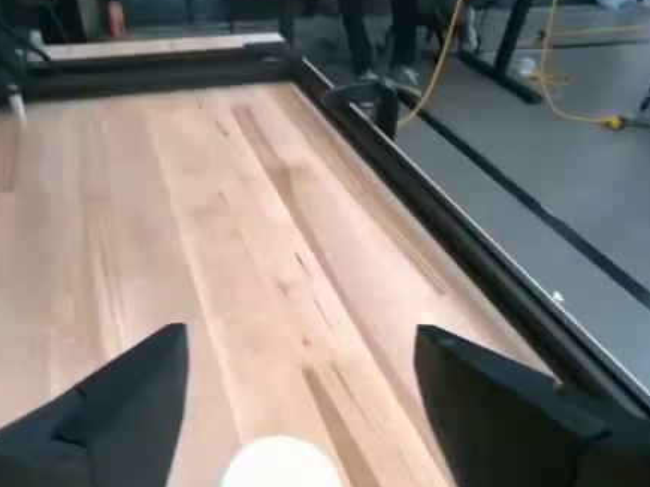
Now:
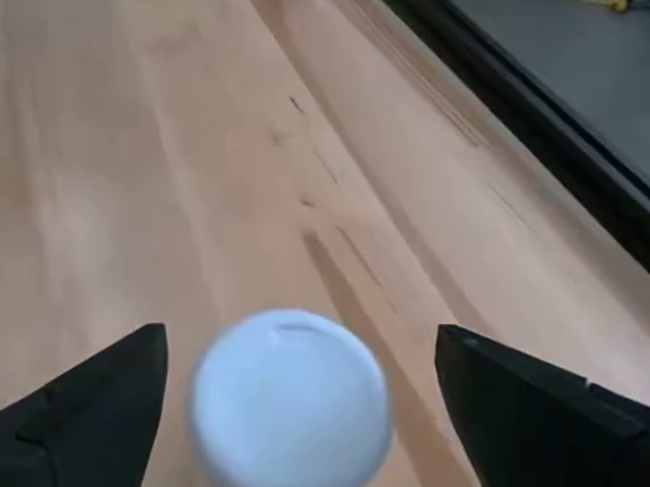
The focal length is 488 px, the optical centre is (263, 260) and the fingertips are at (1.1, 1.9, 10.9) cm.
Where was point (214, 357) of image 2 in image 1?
[233, 465]
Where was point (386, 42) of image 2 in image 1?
[372, 205]
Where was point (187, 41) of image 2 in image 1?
[217, 207]
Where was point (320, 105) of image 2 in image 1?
[318, 260]
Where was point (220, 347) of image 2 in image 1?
[237, 457]
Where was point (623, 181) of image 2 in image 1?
[557, 329]
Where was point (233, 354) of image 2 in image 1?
[246, 462]
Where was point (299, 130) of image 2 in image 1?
[302, 282]
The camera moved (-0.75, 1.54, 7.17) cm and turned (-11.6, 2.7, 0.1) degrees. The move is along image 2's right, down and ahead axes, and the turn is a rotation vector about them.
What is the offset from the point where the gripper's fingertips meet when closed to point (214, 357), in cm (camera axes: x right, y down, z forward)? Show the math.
Match in image 1: (233, 465)
Lens distortion: small
Corrected for the turn = (233, 465) rotated by (11.6, -2.7, -0.1) degrees = (213, 357)
Parallax in x = 213 - 214 = -1 px, too small to triangulate
Estimated depth ≈ 9.1 cm
Right of the camera = (x - centre x) · depth / focal length = (214 - 263) · 9.1 / 488 = -0.9 cm
Down from the camera = (y - centre y) · depth / focal length = (357 - 260) · 9.1 / 488 = 1.8 cm
From the fingertips = (right, down, depth) - fingertips = (-0.9, 1.8, 9.1) - (1.1, 1.9, 10.9) = (-2.0, -0.1, -1.8) cm
Between the fingers? yes
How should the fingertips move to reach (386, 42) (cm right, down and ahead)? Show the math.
Match in image 1: (372, 205)
Lens distortion: small
Corrected for the turn = (372, 205) rotated by (11.6, -2.7, -0.1) degrees = (352, 102)
Parallax in y = 102 - 42 = 60 px
Pixels from centre = 102 - 260 = -158 px
Depth = (focal length · move down - pixels from centre · move ahead) / parallax = (488 · 1.54 - (-158) · 7.17) / 60 = (751.52 - (-1132.86)) / 60 = 1884.38 / 60 = 31.4 cm
Right of the camera ≈ 8.0 cm
Down from the camera ≈ -14.1 cm
From the fingertips = (right, down, depth) - fingertips = (8.0, -14.1, 31.4) - (1.1, 1.9, 10.9) = (6.9, -16.0, 20.5) cm
Between the fingers? no
